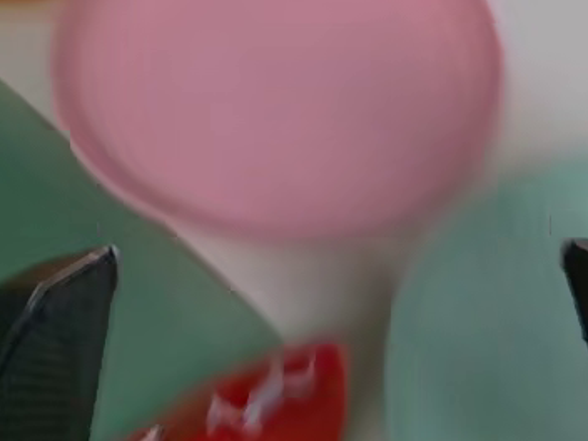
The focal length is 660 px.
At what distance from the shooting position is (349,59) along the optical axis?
322mm

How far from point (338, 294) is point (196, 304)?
0.186 ft

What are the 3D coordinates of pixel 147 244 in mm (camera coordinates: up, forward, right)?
(-10, 273, -61)

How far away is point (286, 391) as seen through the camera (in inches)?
8.85

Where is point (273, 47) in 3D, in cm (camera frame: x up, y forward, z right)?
(8.5, 32.4, -1.0)

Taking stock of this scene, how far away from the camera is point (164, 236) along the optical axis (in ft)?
0.902

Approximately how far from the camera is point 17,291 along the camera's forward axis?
74 mm

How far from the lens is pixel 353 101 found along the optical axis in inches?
12.21

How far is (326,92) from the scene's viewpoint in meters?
0.312

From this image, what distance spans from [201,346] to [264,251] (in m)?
0.047

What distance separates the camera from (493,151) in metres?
0.292

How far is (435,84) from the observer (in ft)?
1.027

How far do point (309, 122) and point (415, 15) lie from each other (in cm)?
8.7

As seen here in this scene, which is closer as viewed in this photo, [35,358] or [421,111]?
[35,358]

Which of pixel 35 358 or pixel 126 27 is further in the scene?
pixel 126 27

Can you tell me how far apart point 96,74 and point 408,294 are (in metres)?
0.174

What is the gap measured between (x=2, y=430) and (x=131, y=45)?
281 millimetres

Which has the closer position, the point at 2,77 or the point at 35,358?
the point at 35,358

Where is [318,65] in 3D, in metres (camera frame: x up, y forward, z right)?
(0.075, 0.320, 0.012)

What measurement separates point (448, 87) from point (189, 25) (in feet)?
0.429

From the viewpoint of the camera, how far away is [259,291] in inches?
10.44
